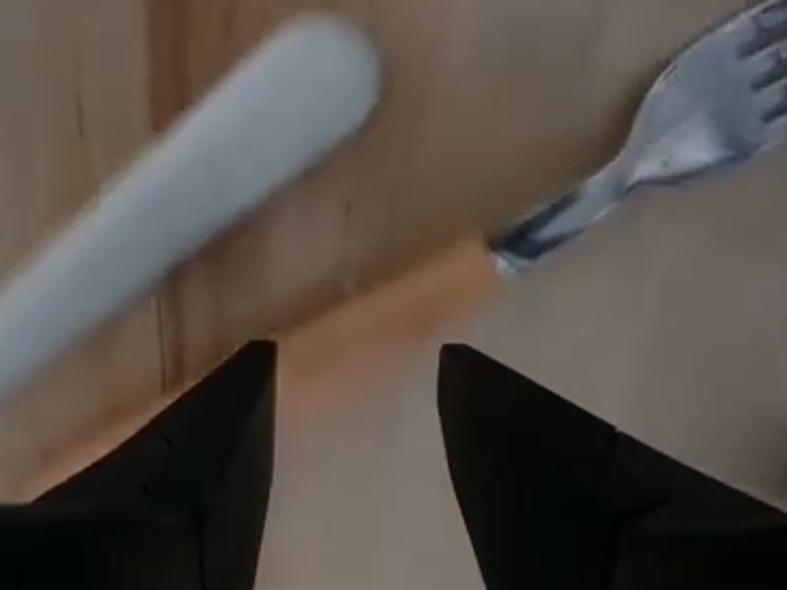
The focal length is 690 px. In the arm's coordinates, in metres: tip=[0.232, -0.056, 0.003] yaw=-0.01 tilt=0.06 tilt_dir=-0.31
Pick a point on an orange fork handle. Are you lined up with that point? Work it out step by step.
Orange fork handle: at (365, 315)
Going straight down, the gripper lands at: (360, 342)
Error right in the image ~ 0.001 m
Error up in the image ~ 0.005 m
Image right, in the arm's axes = (cos(yaw), sin(yaw)) = (cos(-0.01), sin(-0.01)) = (1.000, -0.010)
Image up, in the arm's axes = (-sin(yaw), cos(yaw)) = (0.010, 1.000)
Move = error right * image right + error up * image up = 0.001 * (1.000, -0.010) + 0.005 * (0.010, 1.000) = (0.001, 0.005) m
Target = tip + move = (0.232, -0.056) + (0.001, 0.005) = (0.233, -0.051) m
Distance to move = sqrt(0.001**2 + 0.005**2) = 0.005 m
Lined up (within 0.02 m)? 0.005 < 0.02, so yes
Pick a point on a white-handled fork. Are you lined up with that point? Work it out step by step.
White-handled fork: at (155, 211)
Going straight down, the gripper lands at: (360, 342)
Error right in the image ~ -0.033 m
Error up in the image ~ 0.026 m
Image right, in the arm's axes = (cos(yaw), sin(yaw)) = (cos(-0.01), sin(-0.01)) = (1.000, -0.010)
Image up, in the arm's axes = (-sin(yaw), cos(yaw)) = (0.010, 1.000)
Move = error right * image right + error up * image up = -0.033 * (1.000, -0.010) + 0.026 * (0.010, 1.000) = (-0.033, 0.026) m
Target = tip + move = (0.232, -0.056) + (-0.033, 0.026) = (0.199, -0.030) m
Distance to move = sqrt((-0.033)**2 + 0.026**2) = 0.042 m
Lined up (within 0.02 m)? 0.042 >= 0.02, so no
